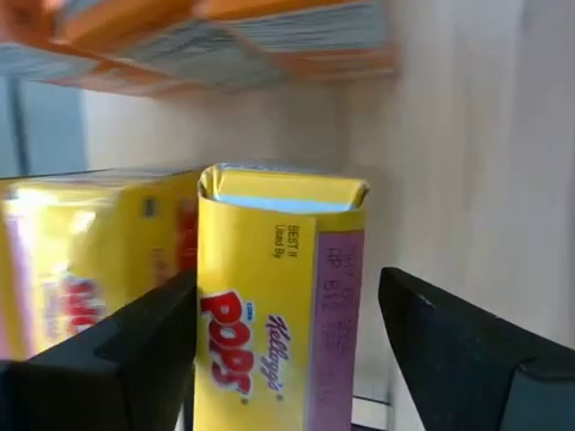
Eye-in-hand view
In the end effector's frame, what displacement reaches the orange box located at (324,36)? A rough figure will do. 1 centimeter right, 7 centimeters up and 2 centimeters forward.
